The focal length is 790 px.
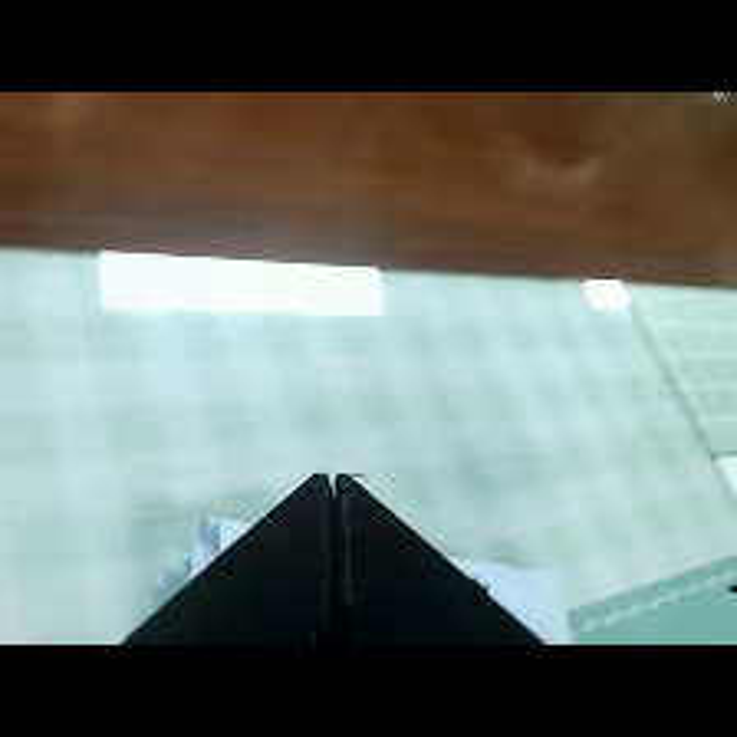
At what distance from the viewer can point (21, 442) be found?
20.55 inches

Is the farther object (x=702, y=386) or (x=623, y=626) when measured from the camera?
(x=702, y=386)

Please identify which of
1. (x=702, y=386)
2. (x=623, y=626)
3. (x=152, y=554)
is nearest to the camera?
(x=152, y=554)

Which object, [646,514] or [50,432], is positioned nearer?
[50,432]

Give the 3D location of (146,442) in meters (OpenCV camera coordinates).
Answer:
(-0.142, 0.044, 0.571)

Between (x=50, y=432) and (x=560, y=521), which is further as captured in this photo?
(x=560, y=521)

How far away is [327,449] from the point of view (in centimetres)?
65.3

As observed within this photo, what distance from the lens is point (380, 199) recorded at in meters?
0.843

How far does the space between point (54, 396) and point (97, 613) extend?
15.2 centimetres

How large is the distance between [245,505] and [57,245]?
9.72 inches

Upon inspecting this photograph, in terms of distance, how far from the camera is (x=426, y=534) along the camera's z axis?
0.665m

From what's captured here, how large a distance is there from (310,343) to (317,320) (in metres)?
0.029

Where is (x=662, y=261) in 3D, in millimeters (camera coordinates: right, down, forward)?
(445, -167, 1101)

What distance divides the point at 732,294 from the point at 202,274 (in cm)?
85.7

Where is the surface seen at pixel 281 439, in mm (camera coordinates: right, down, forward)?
(-50, 46, 633)

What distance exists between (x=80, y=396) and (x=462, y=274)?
45.1 cm

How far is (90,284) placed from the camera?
60.8cm

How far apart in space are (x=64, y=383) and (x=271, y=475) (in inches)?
6.60

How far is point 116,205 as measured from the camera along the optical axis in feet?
2.153

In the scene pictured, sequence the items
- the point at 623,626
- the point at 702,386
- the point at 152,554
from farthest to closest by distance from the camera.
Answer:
the point at 702,386, the point at 623,626, the point at 152,554

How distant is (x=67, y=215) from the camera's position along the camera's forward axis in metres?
0.626

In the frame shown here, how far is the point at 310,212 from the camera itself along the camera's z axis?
0.776m

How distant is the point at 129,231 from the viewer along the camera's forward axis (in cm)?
65.1
